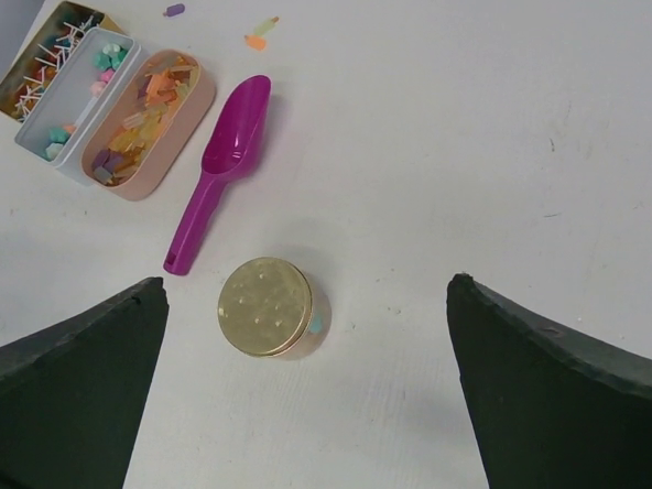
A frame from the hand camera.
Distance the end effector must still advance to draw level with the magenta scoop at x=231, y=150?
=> ~30.7 cm.
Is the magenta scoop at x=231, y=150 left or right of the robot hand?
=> Left.
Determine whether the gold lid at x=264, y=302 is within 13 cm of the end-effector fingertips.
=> Nope.
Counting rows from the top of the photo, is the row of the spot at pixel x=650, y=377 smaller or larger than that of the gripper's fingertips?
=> Larger.
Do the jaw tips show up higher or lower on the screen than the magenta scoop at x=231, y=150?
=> Lower.
